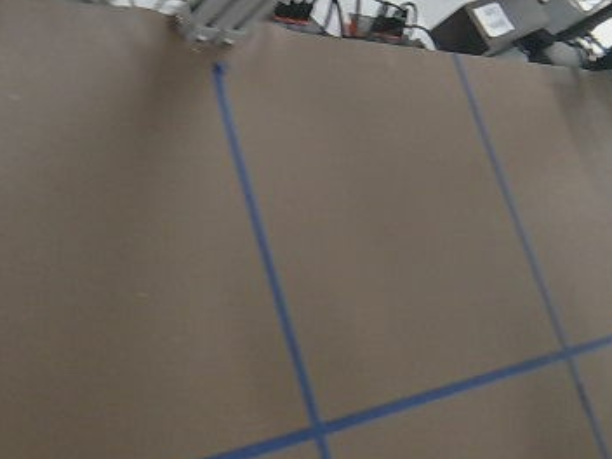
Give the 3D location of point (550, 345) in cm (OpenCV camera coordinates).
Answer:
(27.2, 12.9, 91.9)

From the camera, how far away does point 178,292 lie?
0.627 metres

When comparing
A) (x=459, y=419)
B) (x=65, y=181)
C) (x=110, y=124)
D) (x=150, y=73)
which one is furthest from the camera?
(x=459, y=419)

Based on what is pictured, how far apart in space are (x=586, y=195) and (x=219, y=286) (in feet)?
2.109

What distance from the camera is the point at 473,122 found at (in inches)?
39.15

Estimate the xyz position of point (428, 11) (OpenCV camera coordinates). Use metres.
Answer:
(0.190, -0.339, 1.249)

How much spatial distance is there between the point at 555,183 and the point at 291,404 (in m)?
0.566

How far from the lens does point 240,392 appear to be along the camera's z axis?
24.77 inches

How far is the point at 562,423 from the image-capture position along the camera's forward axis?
2.873 feet

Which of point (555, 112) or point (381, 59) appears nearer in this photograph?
point (381, 59)

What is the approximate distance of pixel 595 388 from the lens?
94.1 centimetres

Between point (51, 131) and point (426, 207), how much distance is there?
0.420 m

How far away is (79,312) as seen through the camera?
1.861ft

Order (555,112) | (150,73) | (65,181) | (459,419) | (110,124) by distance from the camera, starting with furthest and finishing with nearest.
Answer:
(555,112) > (459,419) > (150,73) > (110,124) > (65,181)

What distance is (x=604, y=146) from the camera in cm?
119.6

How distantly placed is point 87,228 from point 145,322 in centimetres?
8.2

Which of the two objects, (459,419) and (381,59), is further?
(381,59)

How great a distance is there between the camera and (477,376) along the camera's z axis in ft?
2.678

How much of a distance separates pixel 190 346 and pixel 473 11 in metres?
0.787

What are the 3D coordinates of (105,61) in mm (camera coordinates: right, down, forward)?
(-168, -141, 666)

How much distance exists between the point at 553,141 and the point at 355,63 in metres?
0.360

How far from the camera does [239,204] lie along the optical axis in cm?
70.0

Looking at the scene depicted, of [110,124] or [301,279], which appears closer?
[110,124]
